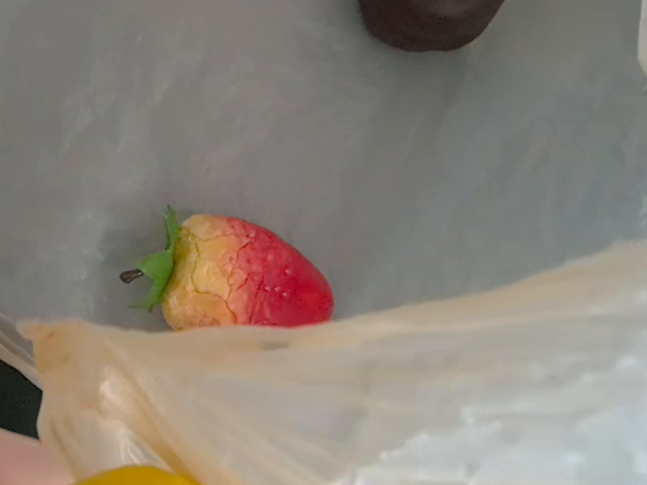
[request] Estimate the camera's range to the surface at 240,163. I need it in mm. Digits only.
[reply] 277
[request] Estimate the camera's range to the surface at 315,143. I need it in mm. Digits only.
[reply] 292
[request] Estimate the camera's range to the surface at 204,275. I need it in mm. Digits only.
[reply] 226
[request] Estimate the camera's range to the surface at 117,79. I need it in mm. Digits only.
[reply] 260
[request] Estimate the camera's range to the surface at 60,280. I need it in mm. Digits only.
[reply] 238
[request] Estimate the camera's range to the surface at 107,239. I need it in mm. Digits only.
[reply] 249
